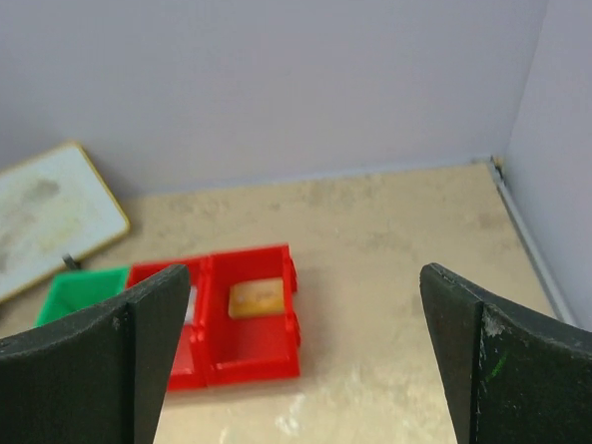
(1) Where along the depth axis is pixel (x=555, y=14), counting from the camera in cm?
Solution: Roughly 53.4 centimeters.
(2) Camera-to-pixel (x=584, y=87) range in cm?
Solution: Roughly 47.8 centimeters from the viewpoint.
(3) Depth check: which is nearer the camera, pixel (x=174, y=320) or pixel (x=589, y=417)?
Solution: Pixel (x=589, y=417) is closest.
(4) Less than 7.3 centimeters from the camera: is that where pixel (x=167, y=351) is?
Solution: nope
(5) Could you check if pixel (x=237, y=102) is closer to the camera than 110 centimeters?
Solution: yep
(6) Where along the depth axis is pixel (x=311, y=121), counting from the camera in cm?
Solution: The depth is 70.9 centimeters.
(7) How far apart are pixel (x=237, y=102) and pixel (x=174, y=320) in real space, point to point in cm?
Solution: My estimate is 61.0 centimeters.
